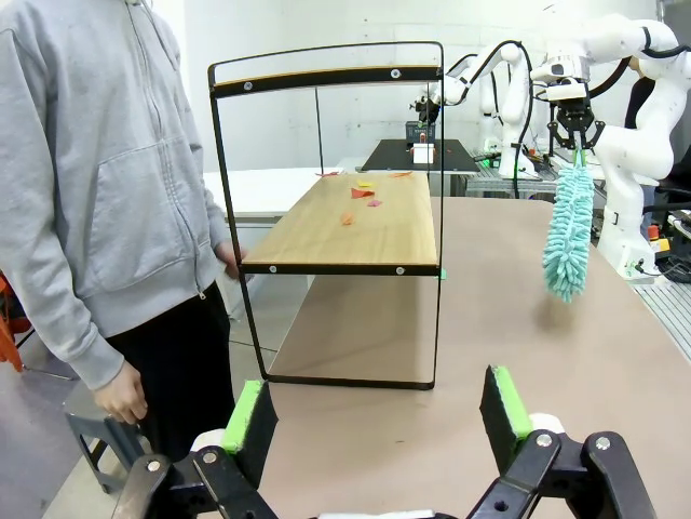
Q: In three-dimensional space, how far apart are the spot at (608, 378) and the spot at (160, 148)? Reply in plain English.
A: My estimate is 71.9 cm.
Q: Ranking the spot at (160, 148) and the spot at (608, 378) by distance from the camera, which comes out farther? Reply in plain English.
A: The spot at (160, 148) is more distant.
Q: Say which is nearer to the lens: the spot at (432, 233) or the spot at (105, 444). Reply in plain English.
A: The spot at (432, 233) is nearer.
Q: Please verify whether the lens is less than 100 cm from the spot at (56, 199).
A: yes
